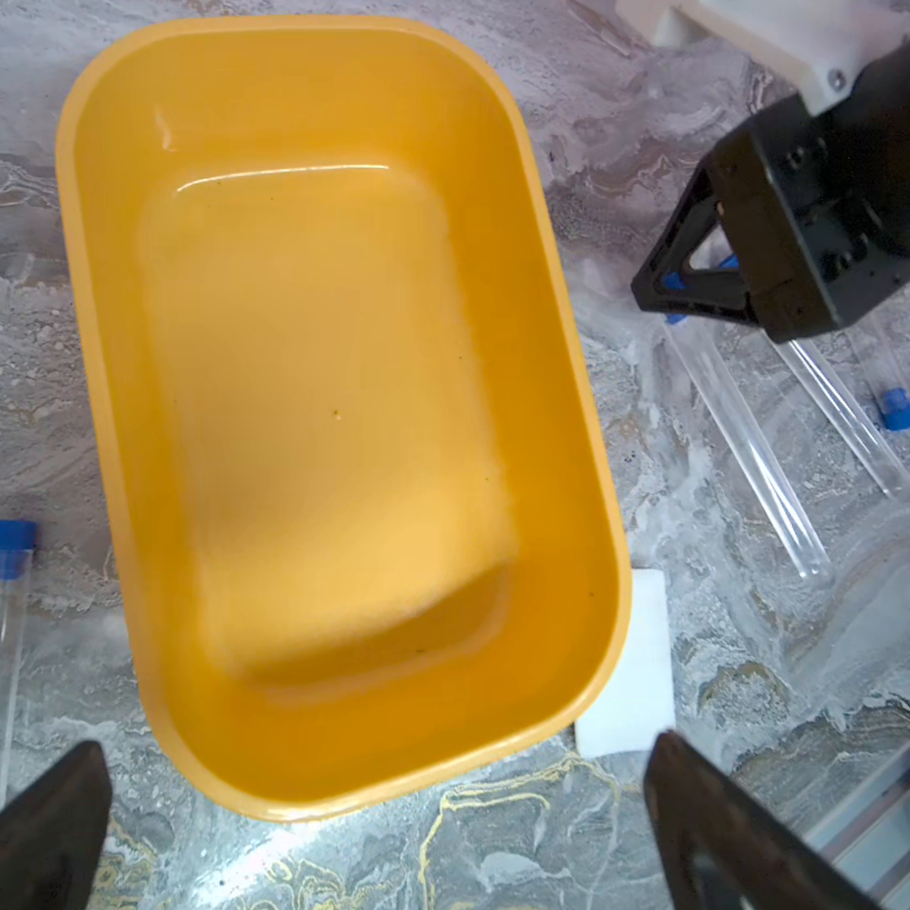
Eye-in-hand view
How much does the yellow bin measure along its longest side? about 24.3 cm
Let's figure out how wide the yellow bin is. about 16.3 cm
